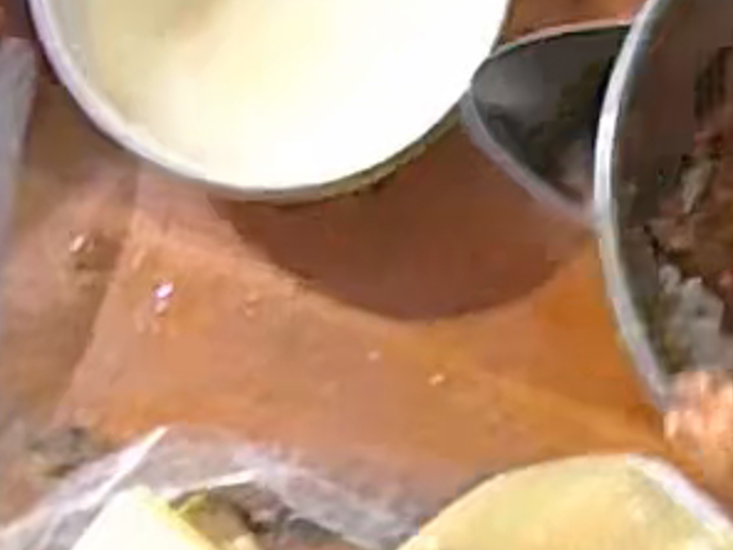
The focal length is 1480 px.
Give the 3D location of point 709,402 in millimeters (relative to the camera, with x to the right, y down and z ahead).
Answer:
(65, 24, 274)

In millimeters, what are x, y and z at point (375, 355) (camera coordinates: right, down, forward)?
(3, 23, 413)

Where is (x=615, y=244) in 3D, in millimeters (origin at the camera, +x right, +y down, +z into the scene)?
(52, -6, 308)

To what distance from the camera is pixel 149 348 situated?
416 millimetres

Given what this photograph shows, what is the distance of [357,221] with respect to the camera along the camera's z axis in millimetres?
420

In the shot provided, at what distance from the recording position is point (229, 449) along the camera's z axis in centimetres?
37.4

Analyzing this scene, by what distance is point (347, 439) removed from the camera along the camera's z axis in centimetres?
40.4

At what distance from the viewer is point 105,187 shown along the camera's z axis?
41.3 cm

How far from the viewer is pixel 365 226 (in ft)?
1.380

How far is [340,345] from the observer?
412 millimetres

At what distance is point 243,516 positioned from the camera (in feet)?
1.301

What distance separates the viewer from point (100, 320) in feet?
1.360
